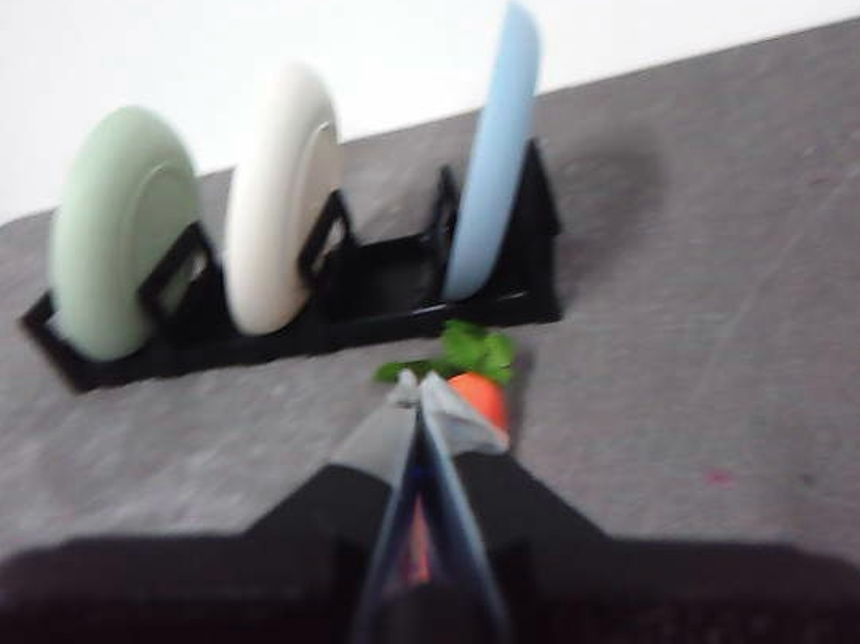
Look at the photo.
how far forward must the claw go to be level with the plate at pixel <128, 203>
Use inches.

14 in.

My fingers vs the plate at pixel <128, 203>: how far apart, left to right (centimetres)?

Left 20 cm.

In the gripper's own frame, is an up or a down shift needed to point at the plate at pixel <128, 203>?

Down.

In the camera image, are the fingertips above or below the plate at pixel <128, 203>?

Below.

